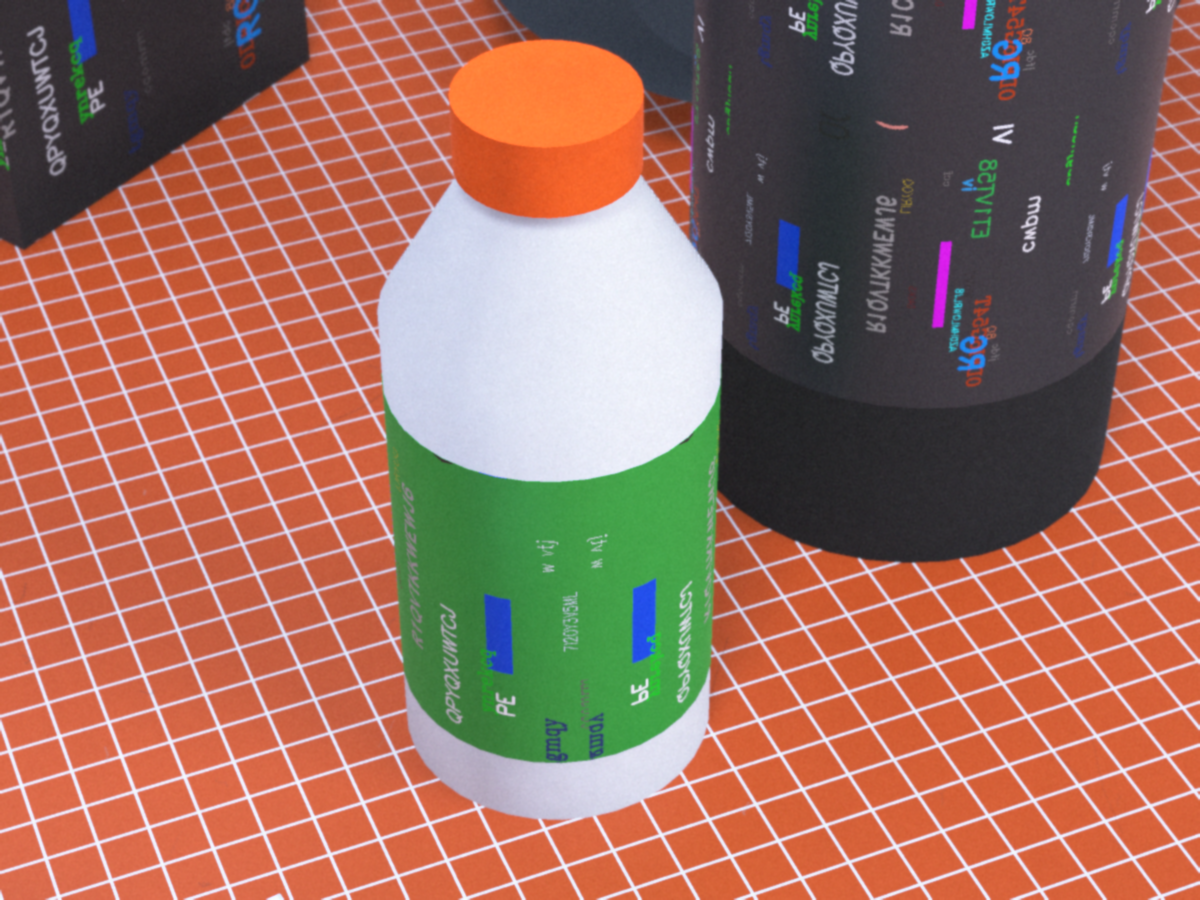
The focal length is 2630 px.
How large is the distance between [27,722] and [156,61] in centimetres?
18.7

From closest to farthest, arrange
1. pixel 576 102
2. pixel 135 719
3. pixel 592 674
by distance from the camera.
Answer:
pixel 576 102 < pixel 592 674 < pixel 135 719

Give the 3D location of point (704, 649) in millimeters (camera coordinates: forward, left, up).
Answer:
(470, -19, -36)

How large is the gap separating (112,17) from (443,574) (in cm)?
21.1

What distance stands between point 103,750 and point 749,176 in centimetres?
15.9

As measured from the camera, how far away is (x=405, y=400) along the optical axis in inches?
16.70

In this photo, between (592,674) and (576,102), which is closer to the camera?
(576,102)

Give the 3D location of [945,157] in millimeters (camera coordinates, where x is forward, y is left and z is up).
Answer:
(459, -60, 51)

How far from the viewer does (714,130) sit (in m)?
0.488

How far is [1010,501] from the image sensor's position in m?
0.518

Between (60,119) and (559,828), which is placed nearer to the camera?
(559,828)

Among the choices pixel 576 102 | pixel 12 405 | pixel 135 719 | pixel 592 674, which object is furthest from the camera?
pixel 12 405

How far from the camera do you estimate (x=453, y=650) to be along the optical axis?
45.2 cm

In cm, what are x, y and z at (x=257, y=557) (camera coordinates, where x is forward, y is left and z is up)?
(52.4, 6.8, -2.1)

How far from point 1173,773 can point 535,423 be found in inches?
5.81

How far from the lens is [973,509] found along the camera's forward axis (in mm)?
515

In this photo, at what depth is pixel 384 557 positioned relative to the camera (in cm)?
52.4

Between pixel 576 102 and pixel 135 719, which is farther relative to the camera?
pixel 135 719

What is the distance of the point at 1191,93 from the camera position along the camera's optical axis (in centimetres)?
65.0

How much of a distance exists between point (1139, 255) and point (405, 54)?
0.192 meters

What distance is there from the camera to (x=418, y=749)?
484 mm

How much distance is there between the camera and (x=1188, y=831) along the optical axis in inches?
18.49

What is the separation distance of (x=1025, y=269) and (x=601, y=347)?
0.344ft
